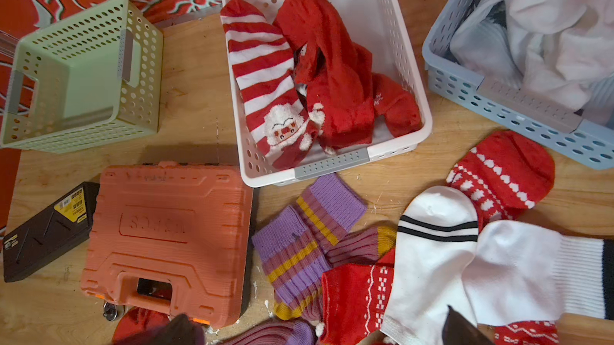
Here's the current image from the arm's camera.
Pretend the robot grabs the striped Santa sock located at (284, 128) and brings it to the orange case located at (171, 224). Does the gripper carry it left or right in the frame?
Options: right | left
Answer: left
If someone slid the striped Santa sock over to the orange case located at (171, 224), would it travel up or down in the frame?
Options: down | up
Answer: down
